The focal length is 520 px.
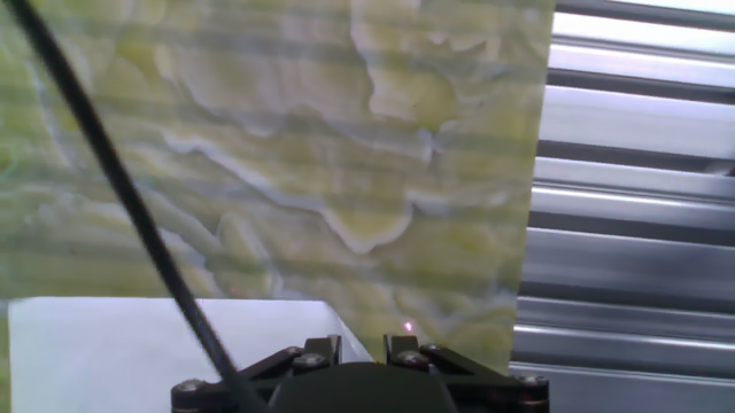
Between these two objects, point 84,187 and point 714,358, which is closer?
point 84,187

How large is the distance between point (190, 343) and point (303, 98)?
14.9 cm

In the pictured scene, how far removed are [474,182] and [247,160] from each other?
12.6 centimetres

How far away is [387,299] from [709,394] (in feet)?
0.647

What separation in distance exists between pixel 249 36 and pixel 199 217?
0.102m

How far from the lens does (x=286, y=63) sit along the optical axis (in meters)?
0.281

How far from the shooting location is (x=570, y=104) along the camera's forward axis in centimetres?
28.9

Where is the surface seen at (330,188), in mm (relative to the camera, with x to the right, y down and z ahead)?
(-23, -7, 286)

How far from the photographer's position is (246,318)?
28.8 centimetres

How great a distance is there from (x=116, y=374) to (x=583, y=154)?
0.286m

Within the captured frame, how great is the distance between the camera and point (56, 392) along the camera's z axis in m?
0.287

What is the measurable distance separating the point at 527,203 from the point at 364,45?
0.126m

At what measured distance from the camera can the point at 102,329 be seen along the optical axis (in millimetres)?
285

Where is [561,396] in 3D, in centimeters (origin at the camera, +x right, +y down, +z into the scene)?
(10.9, 11.2, 30.0)

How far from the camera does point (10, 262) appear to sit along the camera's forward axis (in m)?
0.282

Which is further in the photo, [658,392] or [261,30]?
[658,392]

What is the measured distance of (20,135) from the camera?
278 millimetres

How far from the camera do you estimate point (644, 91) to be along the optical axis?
290 mm

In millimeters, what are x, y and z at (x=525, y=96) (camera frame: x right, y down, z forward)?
(85, -58, 287)

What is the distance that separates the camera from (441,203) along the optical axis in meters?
0.289
